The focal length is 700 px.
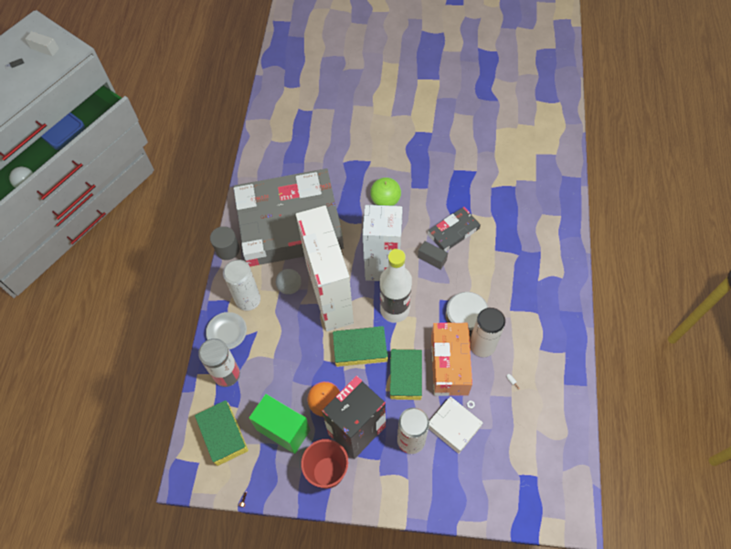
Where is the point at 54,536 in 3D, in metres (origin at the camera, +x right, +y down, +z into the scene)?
(-0.879, 0.740, 1.978)

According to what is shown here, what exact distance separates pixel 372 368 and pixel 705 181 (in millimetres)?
1673

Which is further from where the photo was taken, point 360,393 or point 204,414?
point 204,414

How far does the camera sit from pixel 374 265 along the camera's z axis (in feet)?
4.665

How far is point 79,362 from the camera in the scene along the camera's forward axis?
7.256 ft

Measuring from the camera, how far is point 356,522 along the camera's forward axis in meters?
1.265

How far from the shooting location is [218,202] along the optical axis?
247.0 centimetres

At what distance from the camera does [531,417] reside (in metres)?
1.343

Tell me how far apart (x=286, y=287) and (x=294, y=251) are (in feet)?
0.302

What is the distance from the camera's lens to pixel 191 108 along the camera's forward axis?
8.744 ft

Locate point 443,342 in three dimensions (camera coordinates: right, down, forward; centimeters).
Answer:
(15.0, 13.1, 134.2)

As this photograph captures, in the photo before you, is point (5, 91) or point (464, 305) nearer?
point (464, 305)

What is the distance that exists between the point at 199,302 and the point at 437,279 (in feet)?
3.528

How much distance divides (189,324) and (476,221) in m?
1.133

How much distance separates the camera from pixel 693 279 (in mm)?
2292

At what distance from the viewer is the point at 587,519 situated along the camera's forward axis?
4.127ft

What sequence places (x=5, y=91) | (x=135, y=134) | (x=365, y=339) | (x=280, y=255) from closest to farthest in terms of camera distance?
(x=365, y=339), (x=280, y=255), (x=5, y=91), (x=135, y=134)
